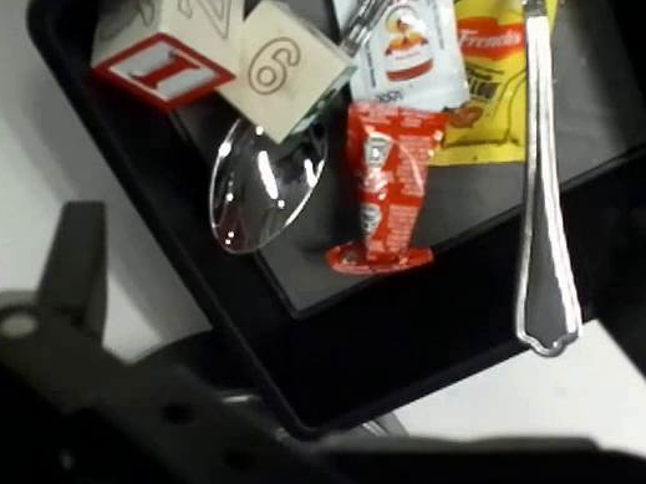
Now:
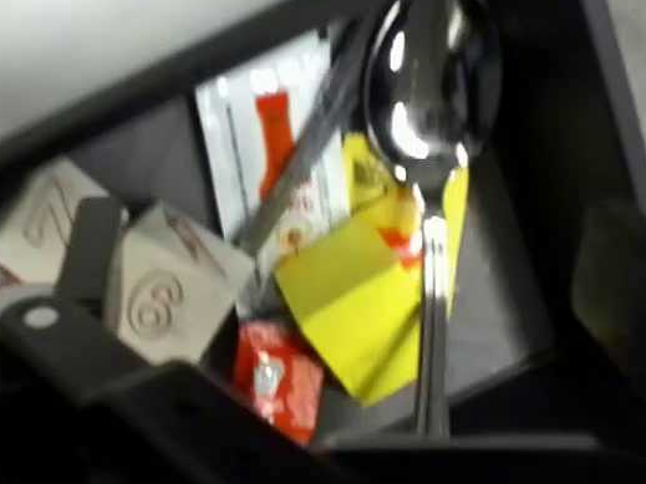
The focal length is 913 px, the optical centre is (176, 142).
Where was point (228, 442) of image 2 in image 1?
on the gripper
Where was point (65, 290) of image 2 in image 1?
on the gripper
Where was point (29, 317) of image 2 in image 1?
on the gripper
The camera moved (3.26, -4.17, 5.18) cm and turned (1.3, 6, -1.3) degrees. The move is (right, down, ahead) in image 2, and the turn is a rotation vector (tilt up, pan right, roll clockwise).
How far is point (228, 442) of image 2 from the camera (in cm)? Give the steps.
In image 1: it moves with the camera, so can't triangulate
Depth by eye ≈ 8.7 cm
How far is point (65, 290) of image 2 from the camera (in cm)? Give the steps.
In image 1: it moves with the camera, so can't triangulate
Depth by eye ≈ 12.7 cm
